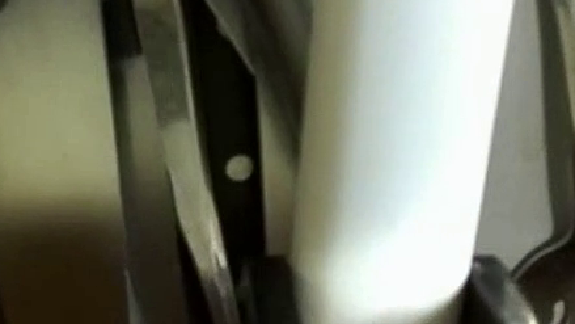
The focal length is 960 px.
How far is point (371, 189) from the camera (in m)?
0.148
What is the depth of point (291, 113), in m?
0.236
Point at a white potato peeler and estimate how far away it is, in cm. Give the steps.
Location: (423, 68)
Opposite edges: (305, 64), (501, 85)
Size in pixels = √((501 − 305)² + (85 − 64)²) = 197 px
True size ≈ 2.9 cm
Distance = focal length × true size / size in pixels = 960 × 2.9 / 197 = 14.1 cm
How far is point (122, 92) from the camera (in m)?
0.230
